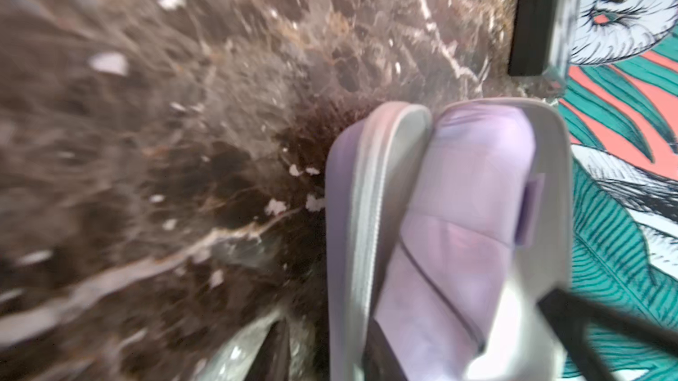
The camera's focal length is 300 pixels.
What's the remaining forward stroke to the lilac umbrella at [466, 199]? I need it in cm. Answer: Approximately 3.7 cm.
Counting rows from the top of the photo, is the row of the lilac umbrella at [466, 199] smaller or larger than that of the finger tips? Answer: Smaller.
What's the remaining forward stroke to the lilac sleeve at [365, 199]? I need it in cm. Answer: Approximately 0.6 cm.
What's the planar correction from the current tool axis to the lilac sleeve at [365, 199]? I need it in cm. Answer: Right by 1.2 cm / up by 4.3 cm.
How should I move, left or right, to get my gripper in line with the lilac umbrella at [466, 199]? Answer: Right.
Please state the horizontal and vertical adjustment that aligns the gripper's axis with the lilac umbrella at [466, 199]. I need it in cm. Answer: Right by 5.7 cm / up by 2.2 cm.
